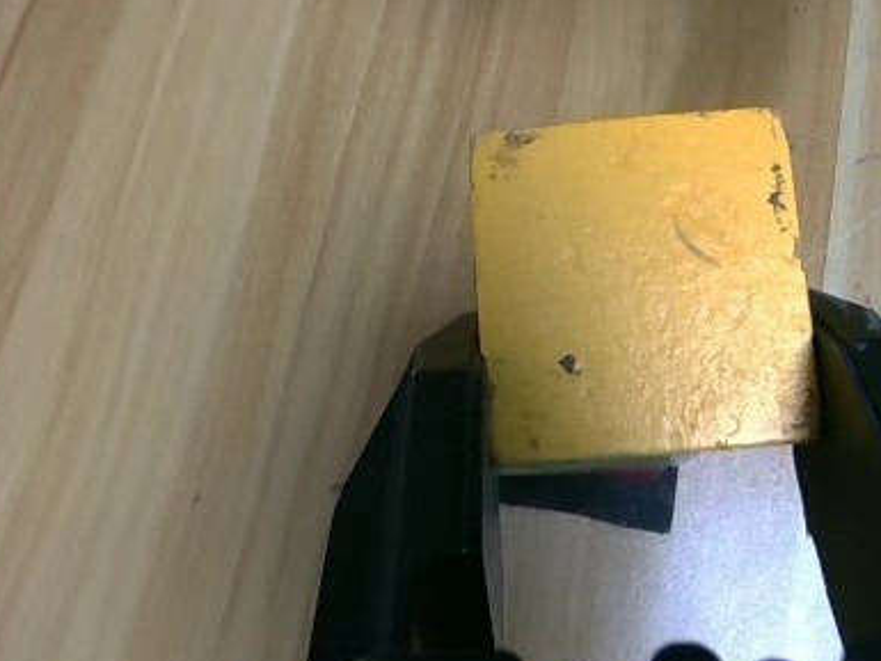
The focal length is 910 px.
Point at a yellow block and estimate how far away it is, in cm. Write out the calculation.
Location: (641, 287)
Endpoints: (622, 119), (659, 455)
Size in pixels = sqrt((659 - 622)**2 + (455 - 119)**2) = 338 px
Physical size ~ 4.3 cm
Depth = focal length * physical size / size in pixels = 910 * 4.3 / 338 = 11.6 cm
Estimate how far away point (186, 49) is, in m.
0.274
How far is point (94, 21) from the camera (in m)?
0.278
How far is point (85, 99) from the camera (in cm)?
27.1
